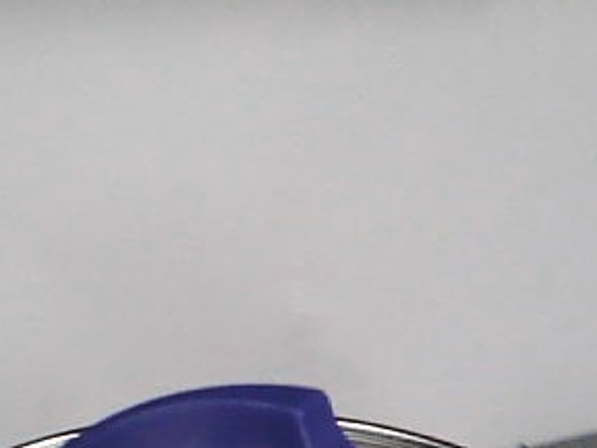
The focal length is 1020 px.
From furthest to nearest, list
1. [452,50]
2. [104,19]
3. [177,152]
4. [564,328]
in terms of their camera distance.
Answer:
[564,328] → [452,50] → [177,152] → [104,19]

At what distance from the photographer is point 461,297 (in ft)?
1.576

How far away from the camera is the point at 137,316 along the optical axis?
1.354 feet

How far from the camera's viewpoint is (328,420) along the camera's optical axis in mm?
136

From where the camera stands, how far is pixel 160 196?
1.312ft

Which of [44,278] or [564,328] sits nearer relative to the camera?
[44,278]

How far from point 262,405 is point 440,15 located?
0.318m

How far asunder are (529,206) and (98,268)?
203 mm

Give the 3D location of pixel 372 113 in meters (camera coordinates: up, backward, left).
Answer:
(0.046, -0.428, -0.030)

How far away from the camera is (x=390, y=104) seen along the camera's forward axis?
1.411 ft

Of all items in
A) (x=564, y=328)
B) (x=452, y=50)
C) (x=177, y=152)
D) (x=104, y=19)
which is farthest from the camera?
(x=564, y=328)

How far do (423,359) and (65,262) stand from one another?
0.184m

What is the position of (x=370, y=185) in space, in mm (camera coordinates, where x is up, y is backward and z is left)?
(16, -439, -30)

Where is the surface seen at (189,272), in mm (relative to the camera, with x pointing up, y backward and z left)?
(-20, -416, 45)

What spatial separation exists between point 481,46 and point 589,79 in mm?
61

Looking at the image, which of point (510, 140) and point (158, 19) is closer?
point (158, 19)

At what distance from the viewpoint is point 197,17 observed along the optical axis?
38.5 cm

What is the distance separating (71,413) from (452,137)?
200 mm

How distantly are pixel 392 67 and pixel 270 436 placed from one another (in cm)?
30.8

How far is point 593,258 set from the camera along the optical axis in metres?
0.506

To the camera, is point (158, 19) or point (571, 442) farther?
point (571, 442)

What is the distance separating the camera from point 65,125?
1.233ft

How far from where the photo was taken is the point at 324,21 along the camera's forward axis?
406 millimetres
